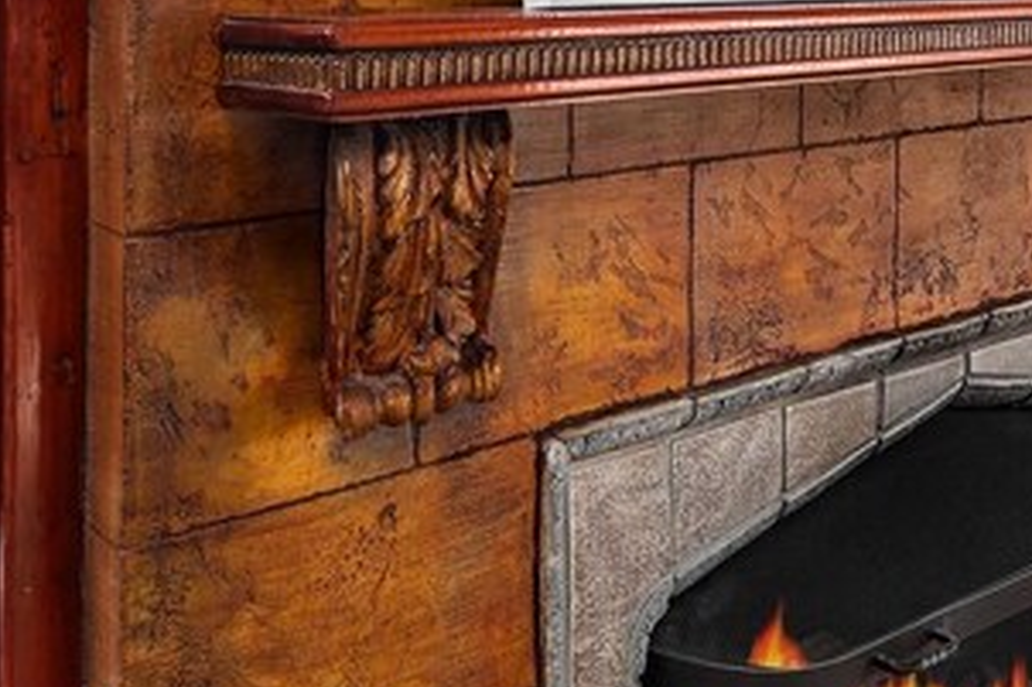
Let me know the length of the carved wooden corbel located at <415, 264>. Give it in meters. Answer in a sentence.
The length of the carved wooden corbel located at <415, 264> is about 0.31 m.
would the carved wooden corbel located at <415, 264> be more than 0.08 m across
Yep
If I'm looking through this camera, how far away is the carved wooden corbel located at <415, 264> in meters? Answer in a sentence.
Relative to the camera, the carved wooden corbel located at <415, 264> sits at a depth of 1.80 m.
